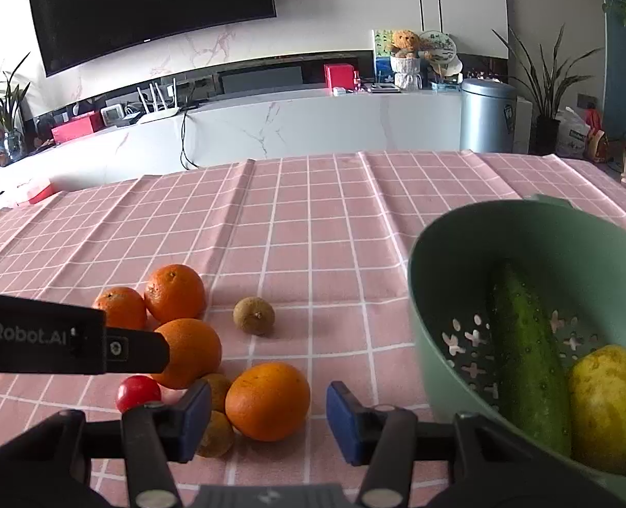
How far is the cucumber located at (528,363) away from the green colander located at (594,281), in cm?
11.7 centimetres
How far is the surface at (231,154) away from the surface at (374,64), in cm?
82.7 centimetres
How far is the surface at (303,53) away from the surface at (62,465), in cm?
193.5 centimetres
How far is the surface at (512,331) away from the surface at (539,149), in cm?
199.2 centimetres
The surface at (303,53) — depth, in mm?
1697 millimetres
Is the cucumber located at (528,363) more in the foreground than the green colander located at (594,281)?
Yes
